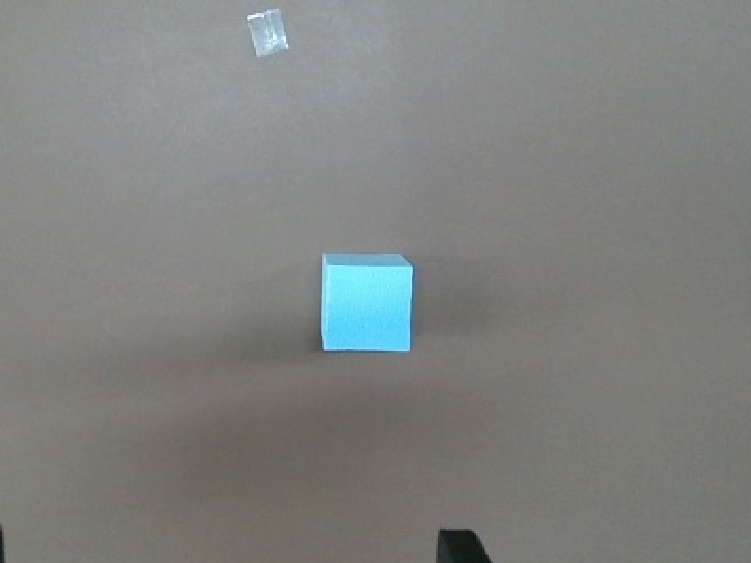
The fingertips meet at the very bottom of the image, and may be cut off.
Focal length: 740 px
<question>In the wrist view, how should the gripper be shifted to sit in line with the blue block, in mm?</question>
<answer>75 to the right, 19 up</answer>
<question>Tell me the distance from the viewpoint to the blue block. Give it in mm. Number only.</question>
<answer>494</answer>
